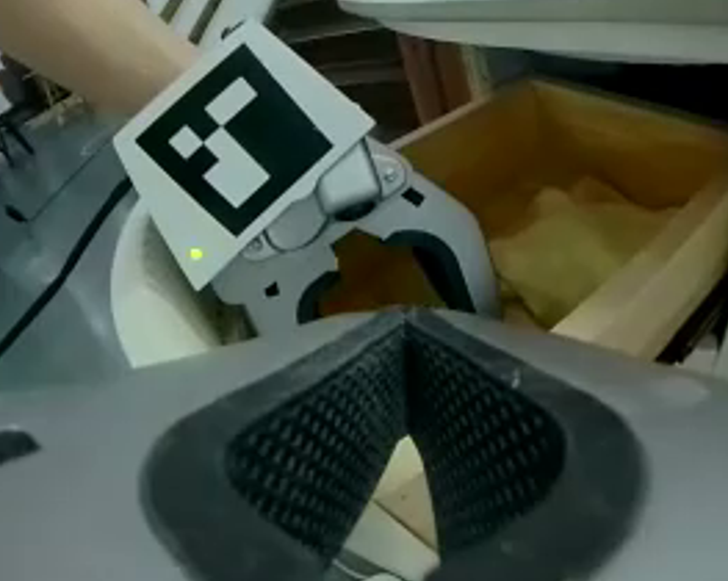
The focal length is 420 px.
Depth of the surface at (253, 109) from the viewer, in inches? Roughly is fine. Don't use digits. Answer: Six inches.
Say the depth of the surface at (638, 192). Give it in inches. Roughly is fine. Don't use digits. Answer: Twelve inches.
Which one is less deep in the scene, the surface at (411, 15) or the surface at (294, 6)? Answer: The surface at (411, 15).
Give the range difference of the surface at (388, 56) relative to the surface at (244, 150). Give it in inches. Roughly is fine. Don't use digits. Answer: Fifty-five inches.
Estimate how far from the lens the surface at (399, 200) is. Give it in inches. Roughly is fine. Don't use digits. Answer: Eight inches.
